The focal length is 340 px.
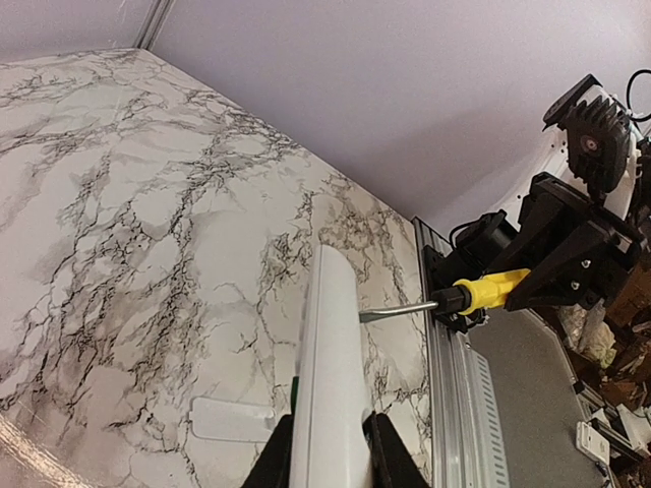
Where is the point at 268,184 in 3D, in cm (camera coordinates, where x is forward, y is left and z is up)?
(45.8, 8.7, 9.1)

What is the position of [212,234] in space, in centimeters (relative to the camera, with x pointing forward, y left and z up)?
(32.2, 11.7, 1.6)

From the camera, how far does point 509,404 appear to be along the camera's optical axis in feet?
1.340

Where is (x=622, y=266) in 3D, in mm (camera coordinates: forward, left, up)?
(176, -197, -11)

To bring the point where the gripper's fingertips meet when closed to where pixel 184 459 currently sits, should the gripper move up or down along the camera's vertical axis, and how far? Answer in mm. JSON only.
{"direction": "down", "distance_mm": 70}

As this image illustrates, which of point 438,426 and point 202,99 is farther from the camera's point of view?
point 202,99

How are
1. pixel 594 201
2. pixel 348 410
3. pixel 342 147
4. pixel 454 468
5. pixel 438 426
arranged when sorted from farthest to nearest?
pixel 342 147 → pixel 438 426 → pixel 454 468 → pixel 594 201 → pixel 348 410

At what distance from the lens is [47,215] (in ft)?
0.700

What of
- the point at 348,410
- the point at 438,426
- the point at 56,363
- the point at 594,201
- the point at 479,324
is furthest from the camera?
the point at 479,324

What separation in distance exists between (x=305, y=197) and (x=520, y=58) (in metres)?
0.497

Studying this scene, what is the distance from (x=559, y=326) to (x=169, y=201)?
81.01 inches

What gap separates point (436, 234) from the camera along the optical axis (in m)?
0.728

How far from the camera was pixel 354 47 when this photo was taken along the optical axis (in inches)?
22.45

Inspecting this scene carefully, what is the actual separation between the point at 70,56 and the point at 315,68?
1.489 ft

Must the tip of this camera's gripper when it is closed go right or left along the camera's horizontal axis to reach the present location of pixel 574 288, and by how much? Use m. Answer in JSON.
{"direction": "right", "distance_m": 0.166}

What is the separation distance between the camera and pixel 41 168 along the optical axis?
0.236 meters

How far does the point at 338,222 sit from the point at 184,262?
10.39 inches

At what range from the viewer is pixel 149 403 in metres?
0.178

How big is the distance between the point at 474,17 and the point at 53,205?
0.698 metres

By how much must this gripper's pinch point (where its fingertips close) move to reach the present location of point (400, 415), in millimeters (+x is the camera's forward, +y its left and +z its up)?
(198, -63, -99)

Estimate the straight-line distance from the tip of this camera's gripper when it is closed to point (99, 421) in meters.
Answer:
0.152

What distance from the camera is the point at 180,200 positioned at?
0.329 m

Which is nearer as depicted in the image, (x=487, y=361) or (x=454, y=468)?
(x=454, y=468)

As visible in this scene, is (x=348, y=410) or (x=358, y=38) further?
(x=358, y=38)

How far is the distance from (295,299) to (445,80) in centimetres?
50.9

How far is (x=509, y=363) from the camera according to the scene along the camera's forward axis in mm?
499

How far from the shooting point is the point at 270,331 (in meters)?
0.280
